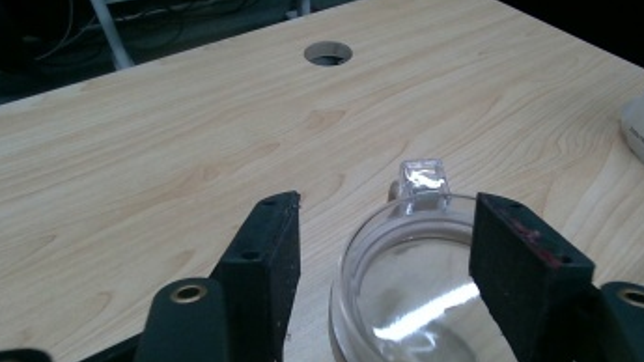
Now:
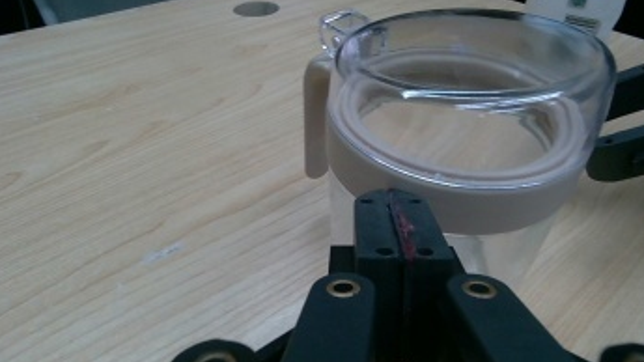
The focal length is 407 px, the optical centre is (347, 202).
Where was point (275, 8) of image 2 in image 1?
[348, 53]
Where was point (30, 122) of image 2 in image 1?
[113, 216]
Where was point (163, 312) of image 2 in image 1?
out of view
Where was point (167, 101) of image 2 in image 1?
[247, 194]
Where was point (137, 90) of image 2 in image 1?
[215, 174]
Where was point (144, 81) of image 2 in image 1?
[221, 161]
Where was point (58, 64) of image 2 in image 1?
[132, 130]
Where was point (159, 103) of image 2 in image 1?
[240, 197]
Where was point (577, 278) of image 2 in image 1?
out of view
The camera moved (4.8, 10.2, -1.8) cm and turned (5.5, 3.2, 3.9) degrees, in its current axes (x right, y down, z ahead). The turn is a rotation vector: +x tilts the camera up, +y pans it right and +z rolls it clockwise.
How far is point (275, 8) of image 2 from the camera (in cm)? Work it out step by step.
Match in image 1: (348, 53)
Lens distortion: small
Without the rotation = (348, 53) rotated by (-5.5, -3.2, -3.9) degrees = (317, 97)
Shift in y = 97 - 8 = 89 px
Pixels from centre = 97 - 202 = -105 px
Depth = (focal length * move down - pixels from centre * move ahead) / shift = (407 * 10.2 - (-105) * (-1.8)) / 89 = (4151.4 - 189) / 89 = 3962.4 / 89 = 44.5 cm
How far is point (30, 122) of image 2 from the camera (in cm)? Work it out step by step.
Match in image 1: (113, 216)
Lens distortion: small
Without the rotation = (113, 216) rotated by (-5.5, -3.2, -3.9) degrees = (82, 274)
Shift in y = 274 - 122 = 152 px
Pixels from centre = 274 - 202 = 72 px
Depth = (focal length * move down - pixels from centre * move ahead) / shift = (407 * 10.2 - 72 * (-1.8)) / 152 = (4151.4 - (-129.6)) / 152 = 4281 / 152 = 28.2 cm
